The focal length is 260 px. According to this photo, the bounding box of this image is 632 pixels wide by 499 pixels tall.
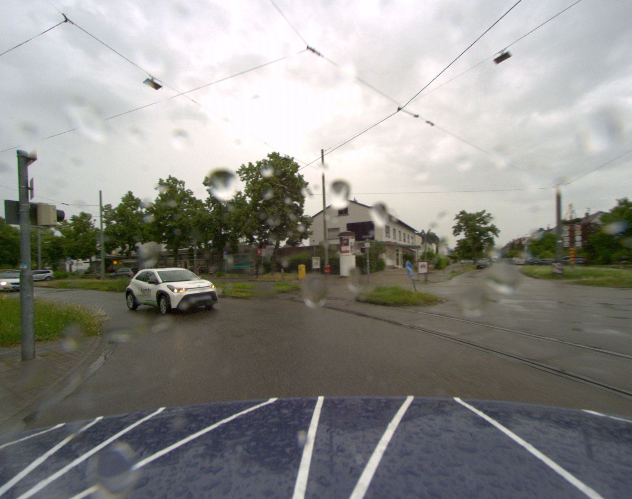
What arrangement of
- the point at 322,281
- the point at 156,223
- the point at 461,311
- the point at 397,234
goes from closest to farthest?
the point at 461,311 → the point at 322,281 → the point at 156,223 → the point at 397,234

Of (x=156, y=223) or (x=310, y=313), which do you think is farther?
(x=156, y=223)

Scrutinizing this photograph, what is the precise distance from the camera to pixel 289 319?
7646 millimetres

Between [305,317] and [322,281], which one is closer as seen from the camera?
[305,317]

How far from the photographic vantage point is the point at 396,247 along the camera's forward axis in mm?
35833

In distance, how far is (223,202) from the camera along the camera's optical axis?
29671mm

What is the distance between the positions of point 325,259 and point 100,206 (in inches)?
1401

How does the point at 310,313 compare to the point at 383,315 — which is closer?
the point at 383,315

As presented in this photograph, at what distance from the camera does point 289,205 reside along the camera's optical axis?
2503cm

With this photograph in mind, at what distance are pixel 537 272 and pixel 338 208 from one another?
69.5 ft

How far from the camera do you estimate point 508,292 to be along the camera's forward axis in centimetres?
1229

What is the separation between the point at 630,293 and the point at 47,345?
21.2 m

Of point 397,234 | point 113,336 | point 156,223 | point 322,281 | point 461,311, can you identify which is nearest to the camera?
point 113,336

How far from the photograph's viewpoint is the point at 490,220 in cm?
5846

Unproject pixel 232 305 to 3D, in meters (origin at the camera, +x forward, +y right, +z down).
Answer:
(10.74, -3.38, 2.28)

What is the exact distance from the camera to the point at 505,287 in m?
14.8

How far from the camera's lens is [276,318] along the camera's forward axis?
7.92 metres

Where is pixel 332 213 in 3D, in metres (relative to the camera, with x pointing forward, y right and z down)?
(34.48, 2.15, -4.57)

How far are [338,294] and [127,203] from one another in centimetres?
4260

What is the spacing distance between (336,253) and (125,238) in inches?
1216

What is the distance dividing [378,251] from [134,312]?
21946 mm

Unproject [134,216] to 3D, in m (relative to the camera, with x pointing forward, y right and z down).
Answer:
(41.89, -28.02, -5.05)

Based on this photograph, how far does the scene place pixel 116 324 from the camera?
801 cm
